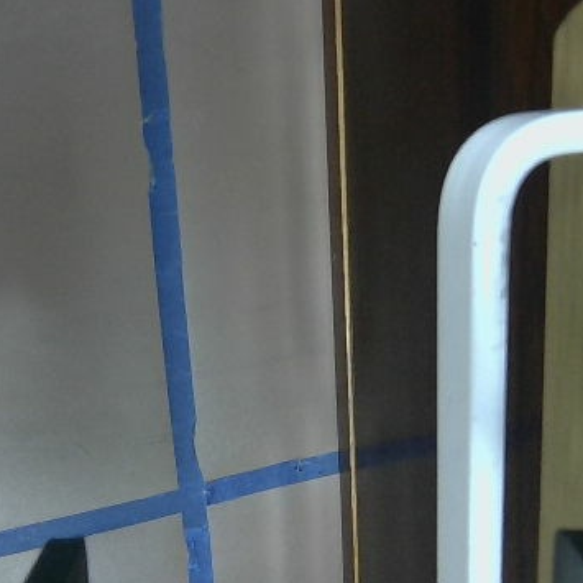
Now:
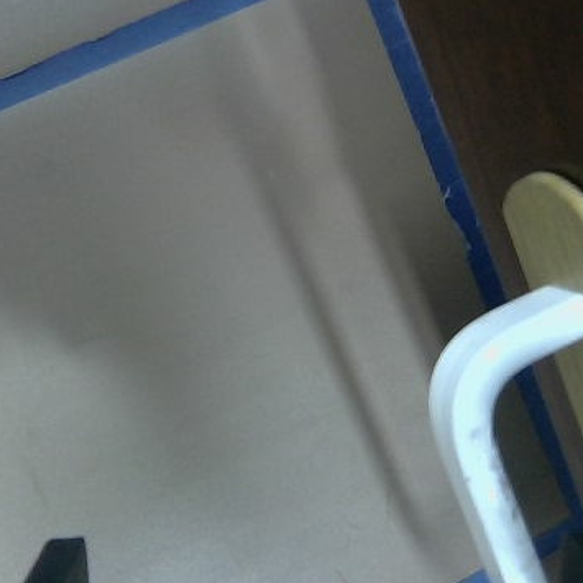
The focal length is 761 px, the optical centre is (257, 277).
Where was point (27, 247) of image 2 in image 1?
out of view
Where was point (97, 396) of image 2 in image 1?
out of view
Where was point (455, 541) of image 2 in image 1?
[47, 481]
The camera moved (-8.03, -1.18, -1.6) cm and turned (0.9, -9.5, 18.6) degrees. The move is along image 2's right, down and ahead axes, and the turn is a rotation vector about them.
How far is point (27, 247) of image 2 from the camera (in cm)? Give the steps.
In image 1: out of view, so can't triangulate
Estimated depth ≈ 25.6 cm
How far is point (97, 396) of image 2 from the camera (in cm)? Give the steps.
In image 1: out of view, so can't triangulate
Estimated depth ≈ 26.5 cm
